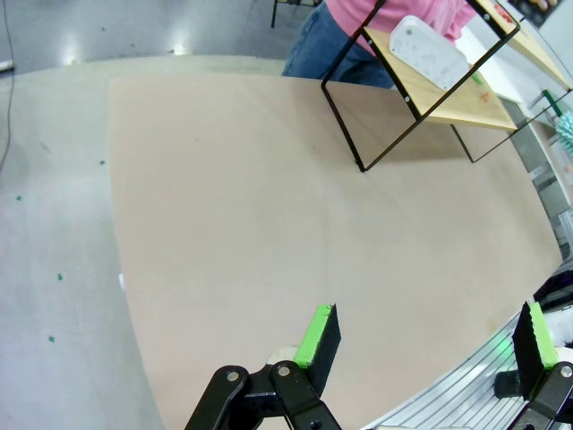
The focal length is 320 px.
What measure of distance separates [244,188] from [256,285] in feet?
0.462

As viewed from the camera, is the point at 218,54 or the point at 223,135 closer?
the point at 223,135

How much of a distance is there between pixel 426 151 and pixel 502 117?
0.669 ft

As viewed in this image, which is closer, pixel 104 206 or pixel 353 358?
pixel 353 358

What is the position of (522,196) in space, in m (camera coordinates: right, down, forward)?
(0.717, -0.110, 0.832)

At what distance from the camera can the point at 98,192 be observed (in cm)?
103.0

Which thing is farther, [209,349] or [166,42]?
[166,42]

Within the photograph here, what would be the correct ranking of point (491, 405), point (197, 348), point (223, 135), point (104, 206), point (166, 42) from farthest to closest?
point (166, 42), point (104, 206), point (491, 405), point (223, 135), point (197, 348)

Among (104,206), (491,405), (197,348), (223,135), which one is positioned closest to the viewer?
(197,348)

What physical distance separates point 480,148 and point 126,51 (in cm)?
160.9

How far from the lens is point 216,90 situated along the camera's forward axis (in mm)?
499

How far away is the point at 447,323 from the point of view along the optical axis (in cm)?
54.2

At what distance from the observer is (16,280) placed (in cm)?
77.2

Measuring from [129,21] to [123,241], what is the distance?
1.741 metres

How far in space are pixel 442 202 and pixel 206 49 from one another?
5.072ft

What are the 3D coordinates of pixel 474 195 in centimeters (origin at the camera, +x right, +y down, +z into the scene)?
(45.7, -9.1, 72.7)

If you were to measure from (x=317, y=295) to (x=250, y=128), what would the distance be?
0.281 metres

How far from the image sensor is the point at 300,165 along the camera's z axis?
52.7 cm

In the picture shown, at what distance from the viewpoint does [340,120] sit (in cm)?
60.5

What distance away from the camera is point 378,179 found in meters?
0.601

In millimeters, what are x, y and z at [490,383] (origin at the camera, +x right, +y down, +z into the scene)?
(539, 415, 701)

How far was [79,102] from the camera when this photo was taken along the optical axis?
3.579ft

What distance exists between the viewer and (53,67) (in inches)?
41.81
